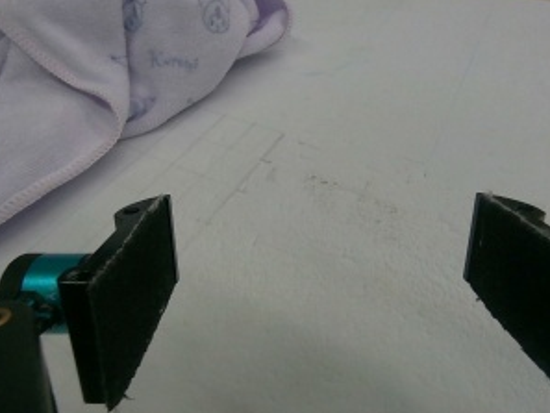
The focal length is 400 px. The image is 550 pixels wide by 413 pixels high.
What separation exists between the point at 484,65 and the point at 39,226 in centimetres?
27.9

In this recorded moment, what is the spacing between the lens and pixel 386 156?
20.6cm

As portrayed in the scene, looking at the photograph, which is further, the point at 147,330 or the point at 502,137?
the point at 502,137

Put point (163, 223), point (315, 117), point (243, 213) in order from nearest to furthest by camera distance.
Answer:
point (163, 223) → point (243, 213) → point (315, 117)

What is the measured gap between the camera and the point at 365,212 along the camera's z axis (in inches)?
7.12

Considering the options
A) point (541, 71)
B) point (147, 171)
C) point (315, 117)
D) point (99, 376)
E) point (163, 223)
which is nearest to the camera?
point (99, 376)

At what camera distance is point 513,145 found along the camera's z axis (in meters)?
0.209

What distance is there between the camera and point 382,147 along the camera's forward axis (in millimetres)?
211

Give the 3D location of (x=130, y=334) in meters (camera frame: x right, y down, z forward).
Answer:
(-0.027, 0.024, 0.076)

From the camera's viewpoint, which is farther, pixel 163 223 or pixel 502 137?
pixel 502 137

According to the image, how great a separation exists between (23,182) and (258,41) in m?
0.159

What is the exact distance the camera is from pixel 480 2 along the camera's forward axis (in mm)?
334

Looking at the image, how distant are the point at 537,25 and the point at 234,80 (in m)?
0.238

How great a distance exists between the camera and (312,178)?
0.646 ft

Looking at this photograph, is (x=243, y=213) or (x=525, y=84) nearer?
(x=243, y=213)

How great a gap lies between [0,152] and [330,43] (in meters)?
0.219

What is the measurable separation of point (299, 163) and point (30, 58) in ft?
0.474

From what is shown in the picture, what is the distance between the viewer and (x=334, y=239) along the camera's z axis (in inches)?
6.75

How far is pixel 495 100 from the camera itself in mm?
237

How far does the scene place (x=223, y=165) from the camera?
0.674ft

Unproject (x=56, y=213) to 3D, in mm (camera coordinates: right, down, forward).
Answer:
(-101, 3, 187)

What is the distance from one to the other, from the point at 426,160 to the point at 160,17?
16.1 centimetres

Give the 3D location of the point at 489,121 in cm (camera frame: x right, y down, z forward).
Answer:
(12.1, -4.8, 22.3)
